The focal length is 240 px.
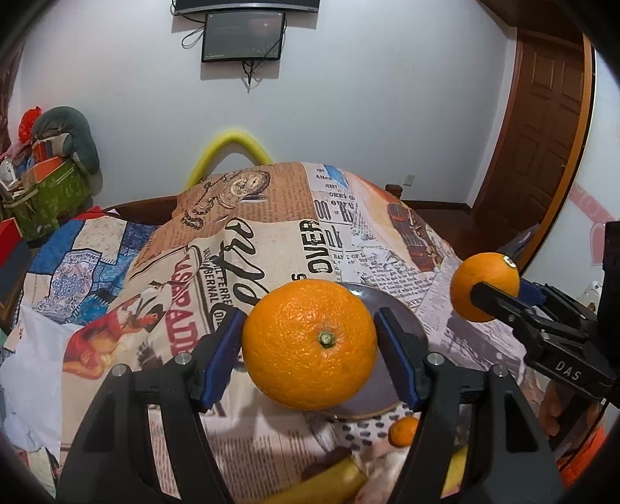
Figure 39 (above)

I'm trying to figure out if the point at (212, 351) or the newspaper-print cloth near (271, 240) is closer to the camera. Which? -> the point at (212, 351)
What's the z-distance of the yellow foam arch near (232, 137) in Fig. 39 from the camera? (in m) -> 1.139 metres
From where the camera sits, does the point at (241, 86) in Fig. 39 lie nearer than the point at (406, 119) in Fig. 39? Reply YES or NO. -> YES
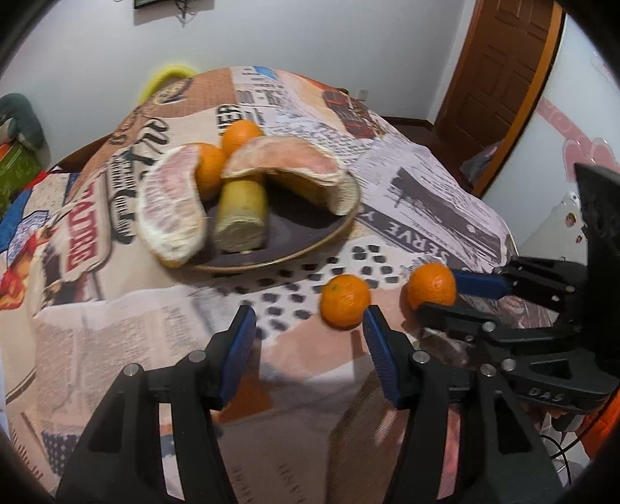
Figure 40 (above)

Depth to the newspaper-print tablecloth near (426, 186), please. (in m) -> 0.282 metres
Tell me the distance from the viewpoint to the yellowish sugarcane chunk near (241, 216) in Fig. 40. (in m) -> 0.145 metres
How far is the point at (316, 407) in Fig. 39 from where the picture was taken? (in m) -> 0.085 metres
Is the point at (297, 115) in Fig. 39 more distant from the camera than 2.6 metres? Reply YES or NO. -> NO
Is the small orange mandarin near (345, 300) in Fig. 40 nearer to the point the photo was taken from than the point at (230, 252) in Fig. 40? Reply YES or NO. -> YES
